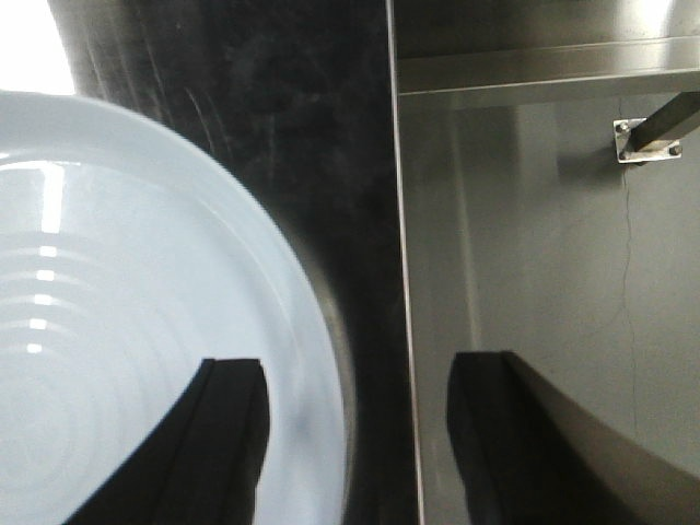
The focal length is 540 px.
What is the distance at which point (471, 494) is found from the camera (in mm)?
91

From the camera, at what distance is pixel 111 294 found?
159 mm

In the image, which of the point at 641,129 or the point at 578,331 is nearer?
the point at 641,129

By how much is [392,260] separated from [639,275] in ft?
3.053

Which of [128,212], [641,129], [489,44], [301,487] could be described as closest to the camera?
[301,487]

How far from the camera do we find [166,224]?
0.159 metres

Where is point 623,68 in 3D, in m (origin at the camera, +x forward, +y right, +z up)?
(0.565, 0.282, 0.181)

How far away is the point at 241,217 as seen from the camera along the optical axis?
0.142 m

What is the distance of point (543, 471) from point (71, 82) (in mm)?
171

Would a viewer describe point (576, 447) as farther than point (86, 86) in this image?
No

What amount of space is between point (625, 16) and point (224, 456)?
655mm

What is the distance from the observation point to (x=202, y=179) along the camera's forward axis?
0.145 meters

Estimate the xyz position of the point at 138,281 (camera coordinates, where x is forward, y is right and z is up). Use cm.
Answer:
(15.9, -6.2, -1.1)

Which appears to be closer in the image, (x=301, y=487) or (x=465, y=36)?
(x=301, y=487)

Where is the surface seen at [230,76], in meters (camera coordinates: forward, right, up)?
(0.169, -0.037, 0.052)

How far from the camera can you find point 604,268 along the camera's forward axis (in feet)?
3.142

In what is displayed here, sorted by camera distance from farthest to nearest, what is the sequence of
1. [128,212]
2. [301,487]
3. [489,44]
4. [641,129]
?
[641,129] → [489,44] → [128,212] → [301,487]

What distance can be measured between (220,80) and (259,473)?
117mm

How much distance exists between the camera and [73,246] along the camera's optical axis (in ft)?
0.533

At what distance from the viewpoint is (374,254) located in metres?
0.156

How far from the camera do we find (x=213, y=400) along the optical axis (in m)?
0.092

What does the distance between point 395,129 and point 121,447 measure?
0.393ft

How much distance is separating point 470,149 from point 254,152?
92.1cm
